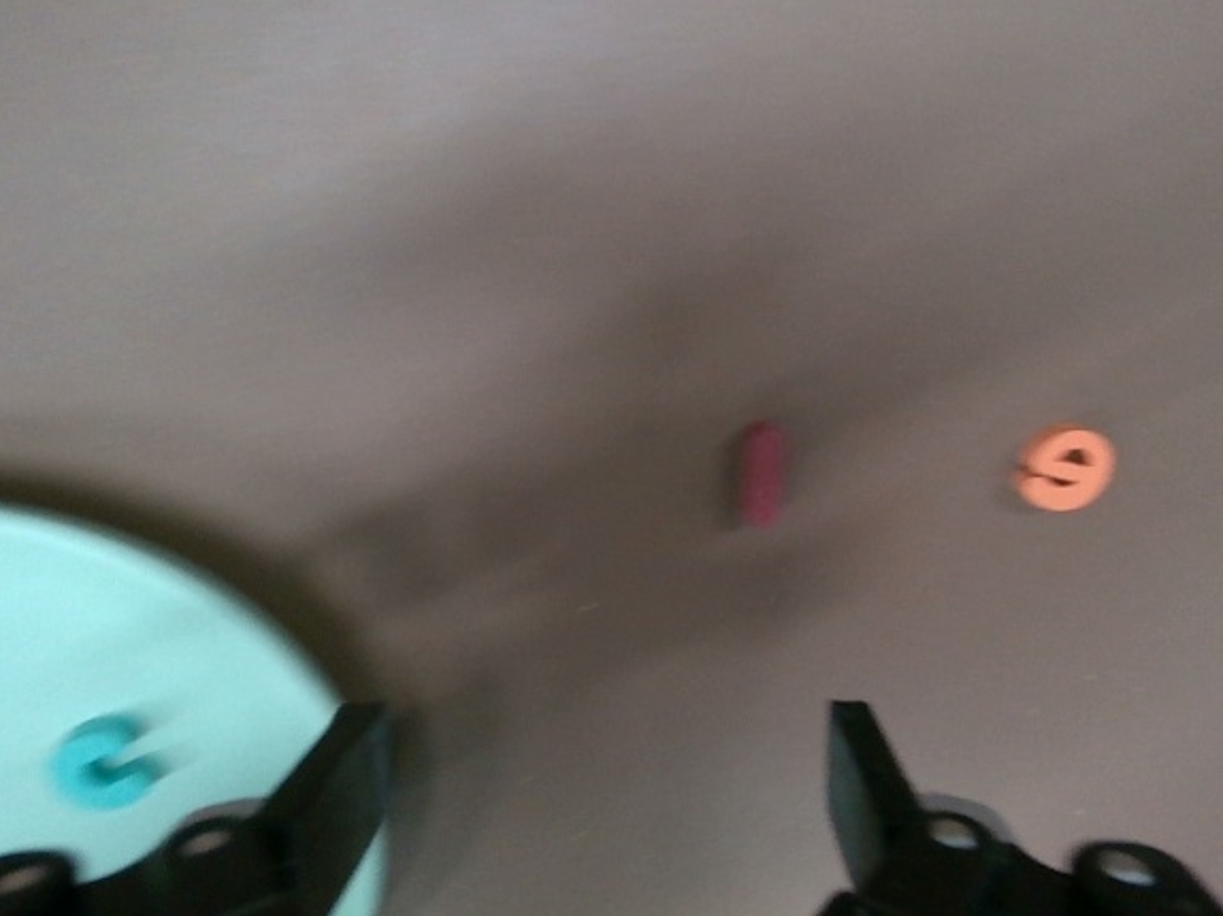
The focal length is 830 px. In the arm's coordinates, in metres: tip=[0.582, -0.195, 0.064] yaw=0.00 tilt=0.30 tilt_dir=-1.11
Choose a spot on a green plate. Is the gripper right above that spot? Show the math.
Green plate: at (103, 640)
Going straight down, the gripper lands at: (588, 552)
Offset right in the image ≈ -0.124 m
Offset up in the image ≈ -0.007 m
Image right, in the arm's axes = (cos(yaw), sin(yaw)) = (cos(0.00), sin(0.00)) = (1.000, 0.000)
Image up, in the arm's axes = (-sin(yaw), cos(yaw)) = (0.000, 1.000)
Move = offset right × image right + offset up × image up = -0.124 × (1.000, 0.000) + (-0.007) × (0.000, 1.000) = (-0.124, -0.007) m
New position = tip + move = (0.582, -0.195) + (-0.124, -0.007) = (0.458, -0.202) m
Length of the move = √((-0.124)² + (-0.007)²) = 0.124 m
Lined up (within 0.02 m)? 0.124 ≥ 0.02, so no
